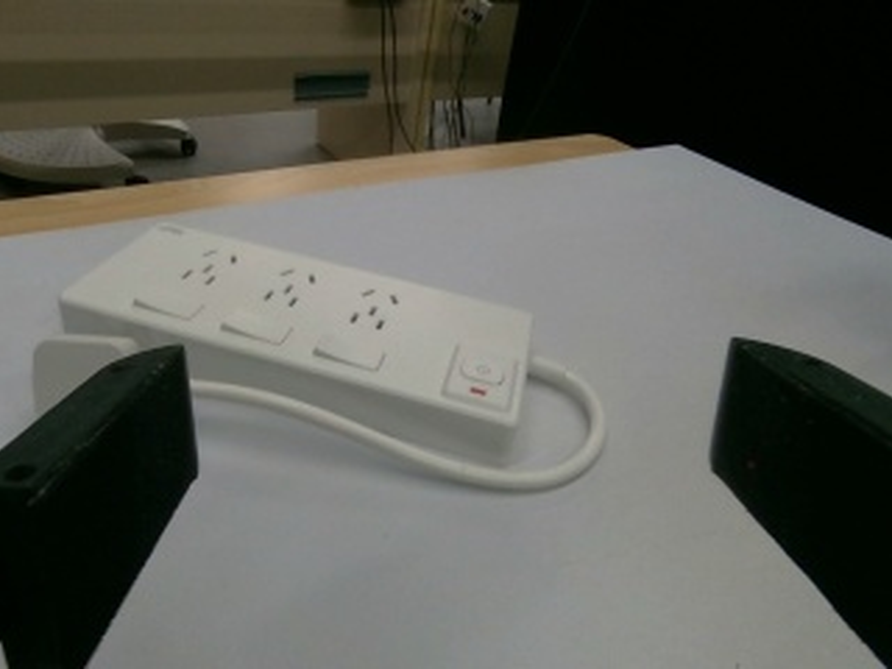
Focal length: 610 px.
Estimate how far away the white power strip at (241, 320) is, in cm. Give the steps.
Actual size: about 20.8 cm
Opposite edges: (81, 279), (519, 391)
Size in pixels = sqrt((519 - 81)^2 + (391 - 279)^2) = 452 px
Distance = focal length * actual size / size in pixels = 610 * 20.8 / 452 = 28.1 cm
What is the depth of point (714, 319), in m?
0.371
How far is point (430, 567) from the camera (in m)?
0.214
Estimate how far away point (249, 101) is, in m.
1.434
